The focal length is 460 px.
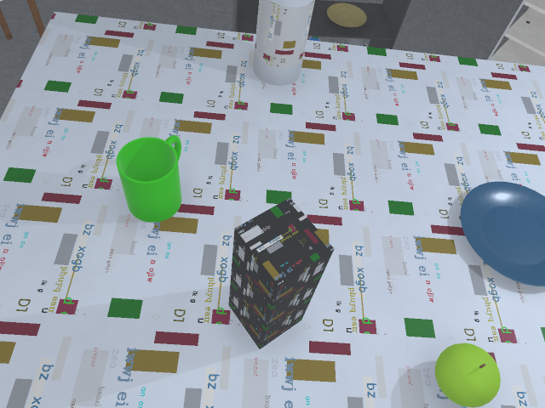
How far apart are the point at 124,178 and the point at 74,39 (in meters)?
0.416

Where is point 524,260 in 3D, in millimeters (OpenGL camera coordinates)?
(365, -82, -666)

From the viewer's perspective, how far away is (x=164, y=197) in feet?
1.975

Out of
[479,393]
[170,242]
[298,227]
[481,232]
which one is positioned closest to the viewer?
[298,227]

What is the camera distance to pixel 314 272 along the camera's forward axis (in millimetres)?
445

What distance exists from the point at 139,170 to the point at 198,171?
0.091 m

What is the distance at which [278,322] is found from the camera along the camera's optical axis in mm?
512

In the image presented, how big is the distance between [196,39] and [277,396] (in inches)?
25.69

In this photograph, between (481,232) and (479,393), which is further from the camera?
(481,232)

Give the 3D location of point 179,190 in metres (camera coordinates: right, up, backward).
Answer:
(-0.128, 0.018, -0.632)

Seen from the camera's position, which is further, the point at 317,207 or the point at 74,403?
the point at 317,207

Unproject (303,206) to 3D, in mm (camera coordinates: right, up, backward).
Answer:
(46, -4, -682)

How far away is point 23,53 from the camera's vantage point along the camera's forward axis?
2.150 m

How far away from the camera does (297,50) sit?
2.534 ft

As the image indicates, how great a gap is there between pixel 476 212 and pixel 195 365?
466mm

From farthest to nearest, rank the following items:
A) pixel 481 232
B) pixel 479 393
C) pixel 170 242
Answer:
1. pixel 481 232
2. pixel 170 242
3. pixel 479 393

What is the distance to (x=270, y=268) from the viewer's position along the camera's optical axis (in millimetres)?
407

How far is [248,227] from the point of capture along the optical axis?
0.428 m

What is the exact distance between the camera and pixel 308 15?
2.389 ft

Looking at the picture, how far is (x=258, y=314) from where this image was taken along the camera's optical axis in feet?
1.616

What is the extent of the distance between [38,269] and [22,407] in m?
0.166

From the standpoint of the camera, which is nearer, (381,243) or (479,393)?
(479,393)

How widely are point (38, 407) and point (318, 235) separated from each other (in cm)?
35.7
